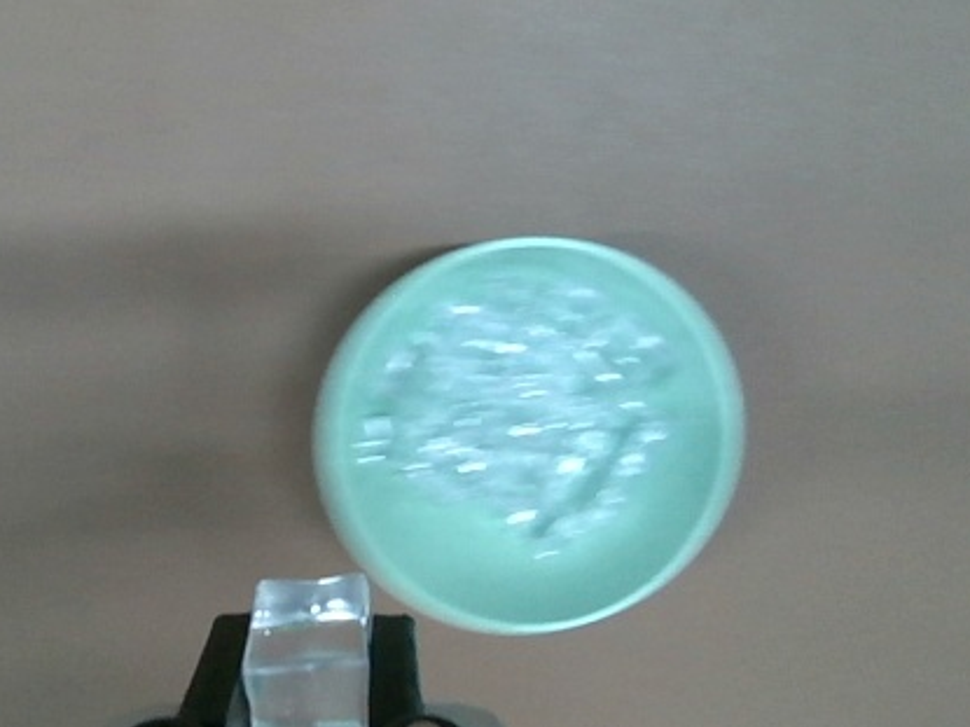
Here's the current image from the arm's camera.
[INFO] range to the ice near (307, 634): 144mm
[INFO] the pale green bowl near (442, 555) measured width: 139mm
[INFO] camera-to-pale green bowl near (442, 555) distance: 322mm
